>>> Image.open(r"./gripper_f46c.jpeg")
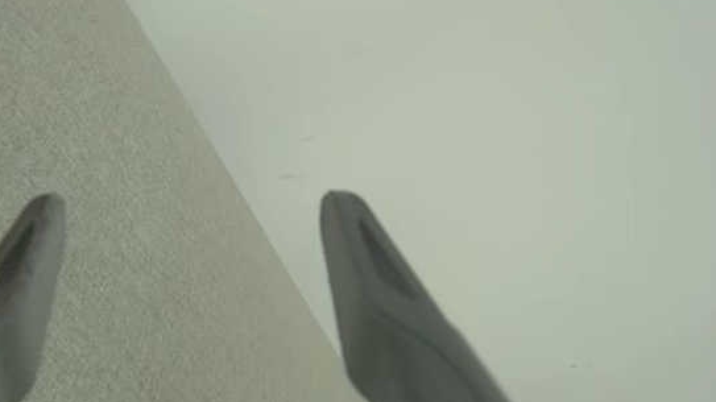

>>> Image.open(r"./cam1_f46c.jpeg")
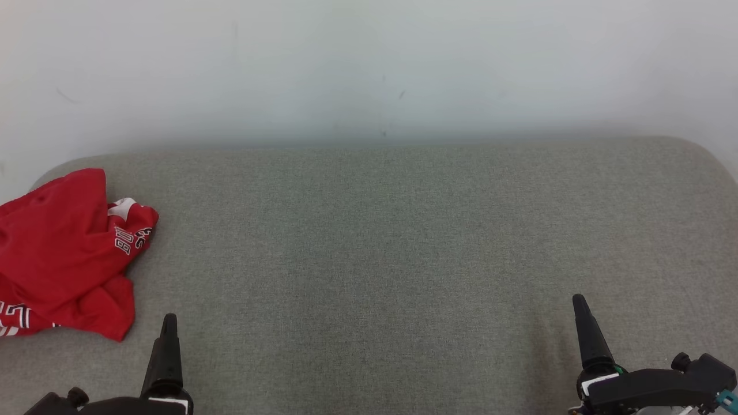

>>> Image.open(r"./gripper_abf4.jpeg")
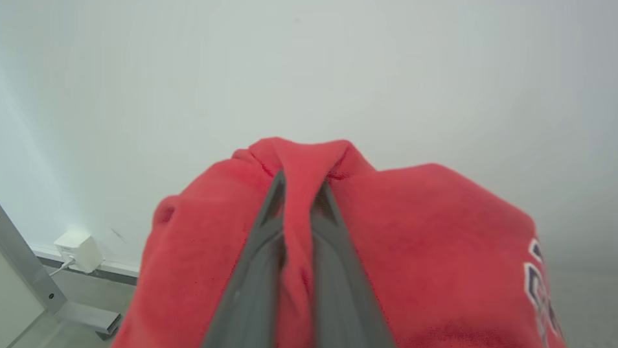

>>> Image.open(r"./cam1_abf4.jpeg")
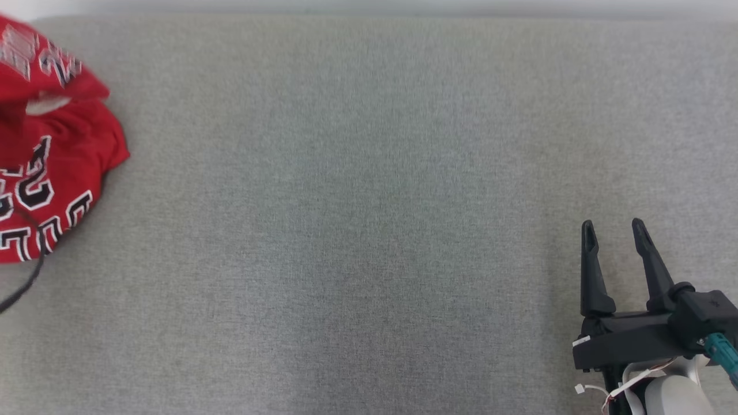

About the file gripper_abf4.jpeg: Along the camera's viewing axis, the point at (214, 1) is 40.2 cm out.
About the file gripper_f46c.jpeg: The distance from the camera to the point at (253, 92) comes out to 61.8 cm.
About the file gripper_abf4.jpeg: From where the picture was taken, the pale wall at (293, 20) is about 39.2 cm away.
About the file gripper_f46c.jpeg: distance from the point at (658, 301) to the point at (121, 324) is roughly 71.0 cm
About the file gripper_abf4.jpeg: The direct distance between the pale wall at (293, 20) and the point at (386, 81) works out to 14.1 cm.
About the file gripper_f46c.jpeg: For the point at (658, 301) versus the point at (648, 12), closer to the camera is the point at (648, 12).
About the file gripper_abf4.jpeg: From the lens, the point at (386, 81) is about 39.7 cm away.
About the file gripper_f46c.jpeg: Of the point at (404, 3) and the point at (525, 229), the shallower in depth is the point at (404, 3).
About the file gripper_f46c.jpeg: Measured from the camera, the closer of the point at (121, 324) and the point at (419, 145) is the point at (121, 324).
